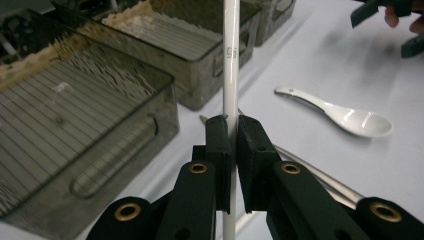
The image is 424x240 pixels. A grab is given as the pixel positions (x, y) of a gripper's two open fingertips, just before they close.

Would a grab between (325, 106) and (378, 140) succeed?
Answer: No

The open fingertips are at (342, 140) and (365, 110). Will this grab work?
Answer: Yes

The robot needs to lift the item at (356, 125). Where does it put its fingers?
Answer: [[338, 139], [360, 107]]

